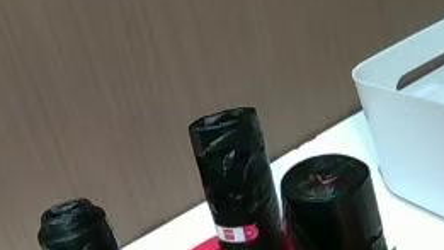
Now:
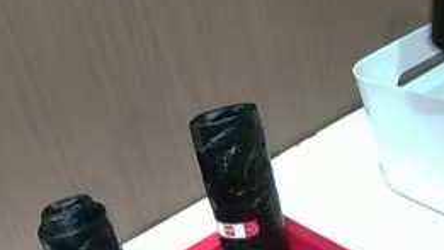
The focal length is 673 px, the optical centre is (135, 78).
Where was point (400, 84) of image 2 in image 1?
[399, 87]
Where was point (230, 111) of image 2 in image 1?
[229, 115]
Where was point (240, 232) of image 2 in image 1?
[239, 235]
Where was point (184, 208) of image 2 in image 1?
[184, 212]
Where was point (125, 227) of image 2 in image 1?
[124, 230]
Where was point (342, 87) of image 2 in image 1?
[342, 90]
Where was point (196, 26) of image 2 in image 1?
[195, 30]
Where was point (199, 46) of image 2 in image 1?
[199, 50]
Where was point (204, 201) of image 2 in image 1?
[204, 205]
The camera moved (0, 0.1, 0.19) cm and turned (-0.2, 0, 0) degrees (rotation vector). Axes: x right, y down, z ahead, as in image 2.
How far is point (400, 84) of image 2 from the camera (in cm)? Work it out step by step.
In image 1: (399, 87)
Lens distortion: small
Corrected for the turn = (399, 87) rotated by (0.2, 0, 0) degrees = (399, 85)
Parallax in x = 399 - 400 = -1 px, too small to triangulate
Depth ≈ 60.0 cm
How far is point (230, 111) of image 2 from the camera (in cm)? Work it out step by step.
In image 1: (229, 115)
Lens distortion: small
Corrected for the turn = (229, 115) rotated by (0.2, 0, 0) degrees = (229, 113)
Parallax in y = 113 - 111 = 2 px, too small to triangulate
Depth ≈ 44.2 cm
